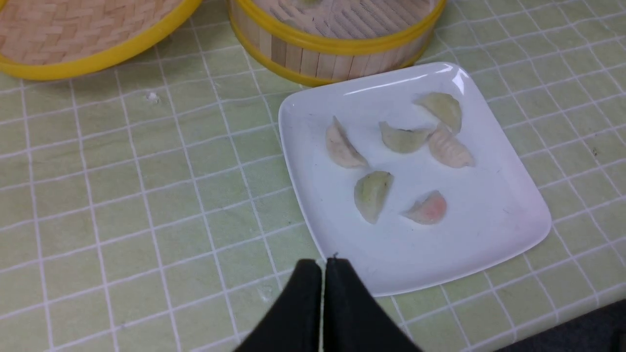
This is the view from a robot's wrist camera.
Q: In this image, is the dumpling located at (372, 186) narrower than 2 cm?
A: No
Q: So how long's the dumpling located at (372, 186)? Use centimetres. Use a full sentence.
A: At its longest, the dumpling located at (372, 186) measures roughly 4.8 cm.
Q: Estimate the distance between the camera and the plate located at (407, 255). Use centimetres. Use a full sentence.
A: Along the camera's viewing axis, the plate located at (407, 255) is 41.8 cm out.
